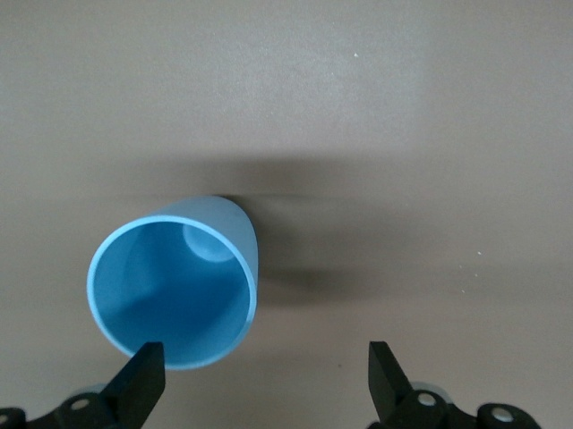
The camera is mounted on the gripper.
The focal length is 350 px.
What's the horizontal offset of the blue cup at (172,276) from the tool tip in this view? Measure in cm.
left 7.1cm
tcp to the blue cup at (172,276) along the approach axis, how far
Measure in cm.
7.9cm
